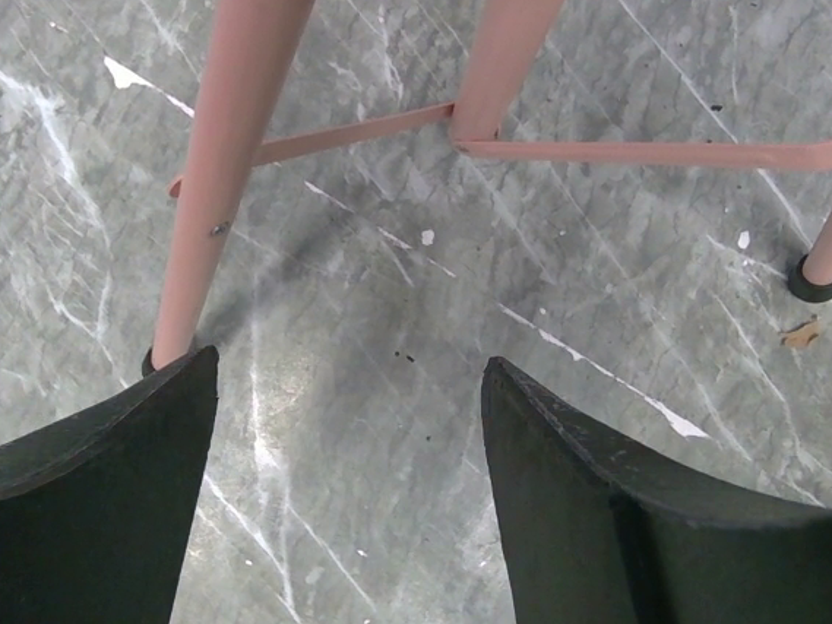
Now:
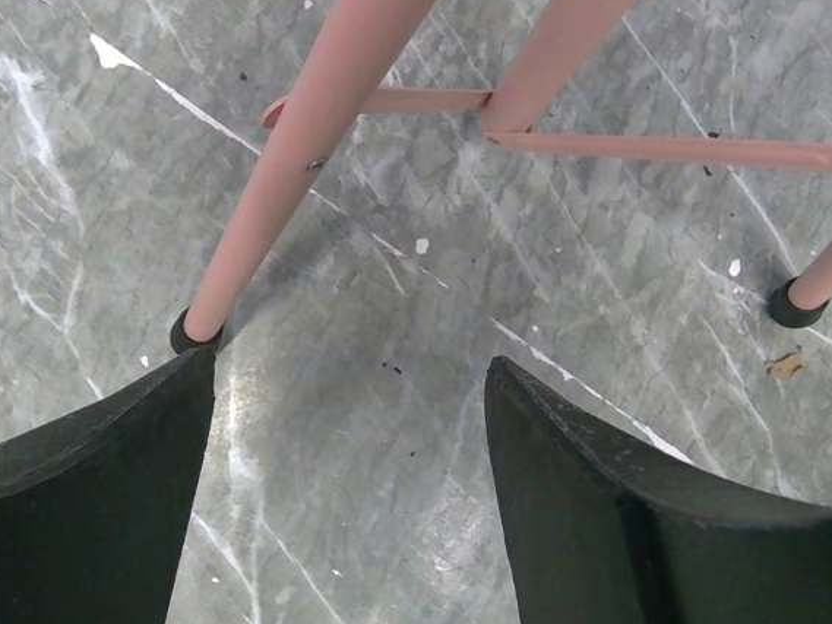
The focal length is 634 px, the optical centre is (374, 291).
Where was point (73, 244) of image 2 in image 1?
[101, 256]
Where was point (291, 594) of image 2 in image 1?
[320, 573]
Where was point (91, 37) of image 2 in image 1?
[105, 60]
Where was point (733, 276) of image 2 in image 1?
[742, 249]
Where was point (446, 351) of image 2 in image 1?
[456, 338]
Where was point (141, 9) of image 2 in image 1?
[149, 29]
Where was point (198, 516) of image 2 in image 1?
[229, 504]
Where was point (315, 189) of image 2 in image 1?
[320, 189]
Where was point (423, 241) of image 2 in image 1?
[428, 233]
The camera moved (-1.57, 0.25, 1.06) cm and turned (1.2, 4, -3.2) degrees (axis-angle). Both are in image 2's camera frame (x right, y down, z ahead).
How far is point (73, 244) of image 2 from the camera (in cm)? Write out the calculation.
Match in image 1: (101, 256)
Lens distortion: small
Without the rotation = (101, 256) rotated by (-1.2, -4, 3.2) degrees = (49, 251)
Parallax in x = 49 − 73 = -24 px
Pixels from centre = 49 − 374 = -325 px
Depth = (focal length × move right − pixels from centre × move ahead) ÷ parallax = (634 × (-1.57) − (-325) × 1.06) ÷ (-24) = (-995.38 − (-344.5)) ÷ (-24) = -650.88 ÷ (-24) = 27.1 cm
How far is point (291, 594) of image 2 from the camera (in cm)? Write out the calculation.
Match in image 1: (320, 573)
Lens distortion: small
Without the rotation = (320, 573) rotated by (-1.2, -4, 3.2) degrees = (258, 587)
Parallax in x = 258 − 291 = -33 px
Pixels from centre = 258 − 374 = -116 px
Depth = (focal length × move right − pixels from centre × move ahead) ÷ parallax = (634 × (-1.57) − (-116) × 1.06) ÷ (-33) = (-995.38 − (-122.96)) ÷ (-33) = -872.42 ÷ (-33) = 26.4 cm
